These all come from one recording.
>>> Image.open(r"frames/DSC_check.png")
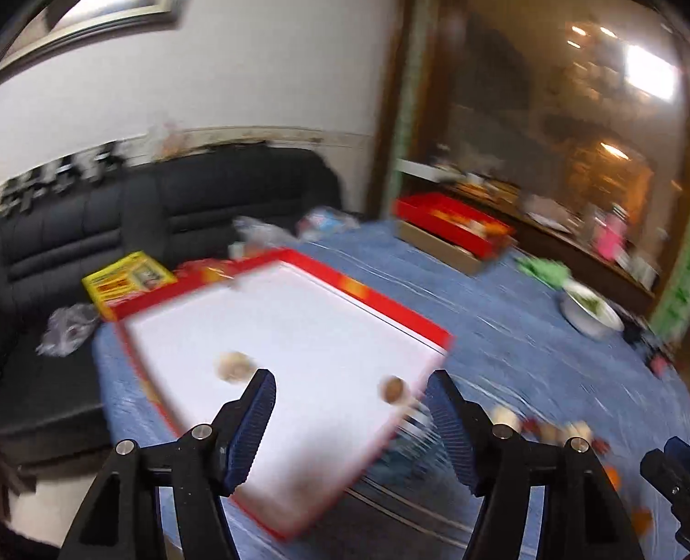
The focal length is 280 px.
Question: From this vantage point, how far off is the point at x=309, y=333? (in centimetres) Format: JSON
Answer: {"result_cm": 28.5}

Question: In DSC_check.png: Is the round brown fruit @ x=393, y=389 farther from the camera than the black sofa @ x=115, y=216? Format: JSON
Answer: {"result": false}

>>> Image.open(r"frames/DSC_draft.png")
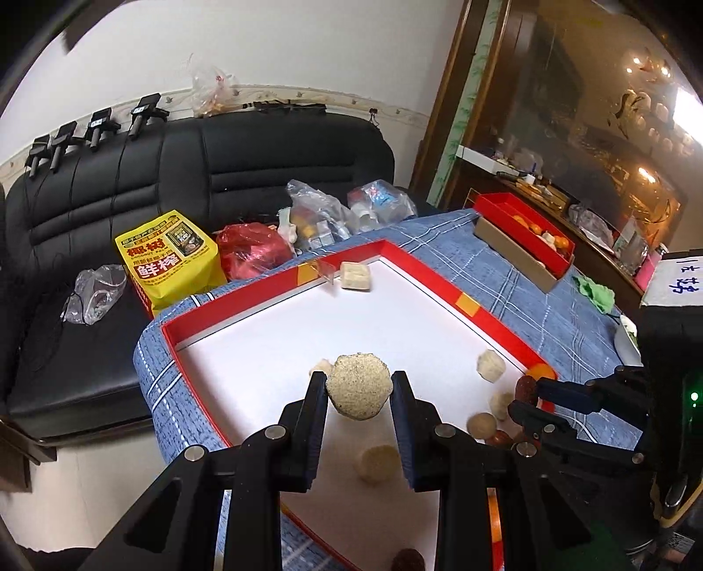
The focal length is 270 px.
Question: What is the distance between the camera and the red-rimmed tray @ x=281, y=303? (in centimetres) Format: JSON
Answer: {"result_cm": 22.8}

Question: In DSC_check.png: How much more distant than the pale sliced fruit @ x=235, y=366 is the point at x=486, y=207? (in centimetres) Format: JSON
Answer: {"result_cm": 72.7}

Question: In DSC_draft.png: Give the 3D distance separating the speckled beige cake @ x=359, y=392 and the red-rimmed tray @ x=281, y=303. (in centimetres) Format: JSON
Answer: {"result_cm": 14.2}

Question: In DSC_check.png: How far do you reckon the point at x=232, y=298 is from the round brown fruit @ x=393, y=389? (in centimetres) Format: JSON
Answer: {"result_cm": 20.7}

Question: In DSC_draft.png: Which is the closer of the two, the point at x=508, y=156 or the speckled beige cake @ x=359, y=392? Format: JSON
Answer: {"result": "speckled beige cake @ x=359, y=392"}

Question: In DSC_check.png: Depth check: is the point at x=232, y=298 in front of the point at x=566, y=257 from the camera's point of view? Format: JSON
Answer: {"result": true}

